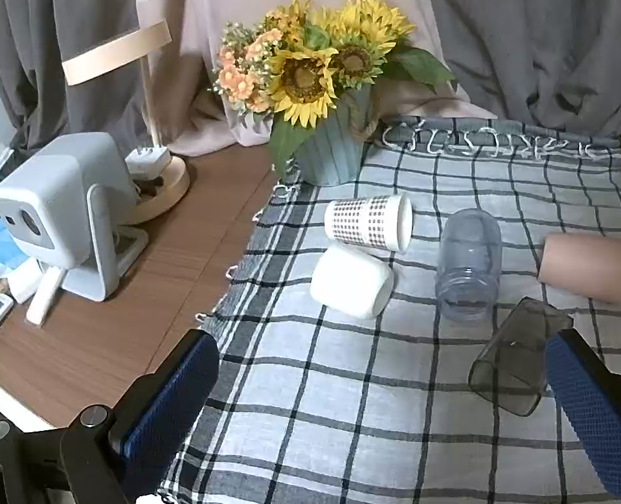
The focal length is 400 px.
[request] Pixel column 415, row 391 and pixel column 240, row 273: which is further from the camera?
[reply] pixel column 240, row 273
[request] is pixel column 505, row 261 behind pixel column 159, row 226 depth-wise
[reply] no
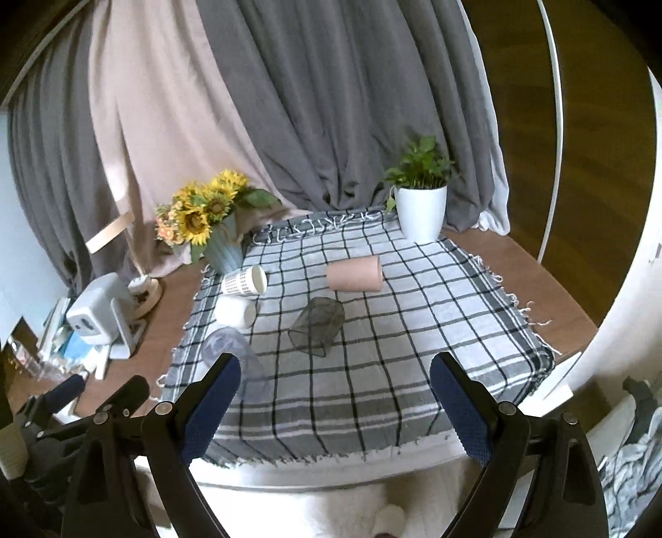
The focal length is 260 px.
[request] Pixel column 349, row 318 and pixel column 265, row 408: which is further from the camera?
[reply] pixel column 349, row 318
[request] is pixel column 243, row 314 behind pixel column 379, row 208 depth-wise
[reply] no
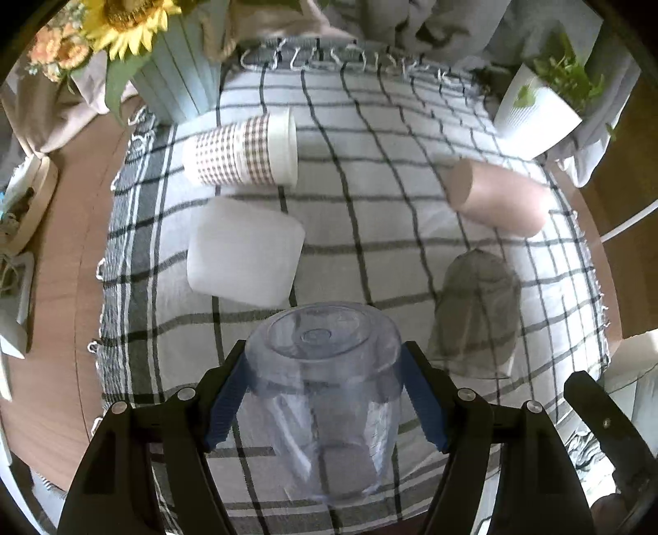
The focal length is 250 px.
[request] Pixel column 219, row 426 and pixel column 391, row 187: which is further from the camera?
[reply] pixel column 391, row 187
[request] is pixel column 174, row 122 behind pixel column 220, row 286 depth-wise
[reply] yes
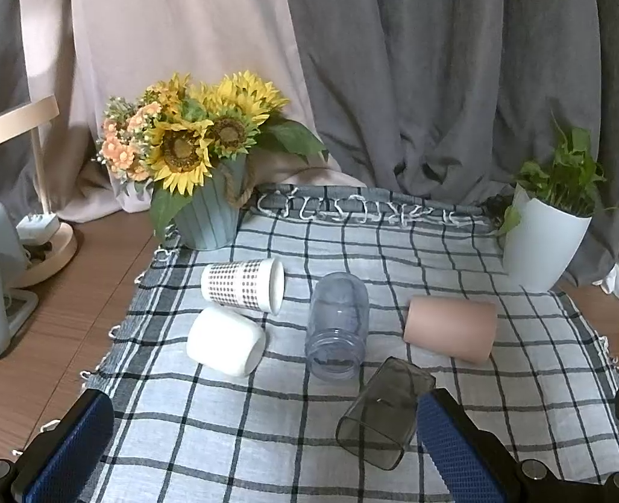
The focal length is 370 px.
[request] Pixel column 512, row 468 and pixel column 344, row 139: which is further from the camera?
[reply] pixel column 344, row 139
[request] is pixel column 176, row 471 behind pixel column 366, row 310 depth-wise
[reply] no
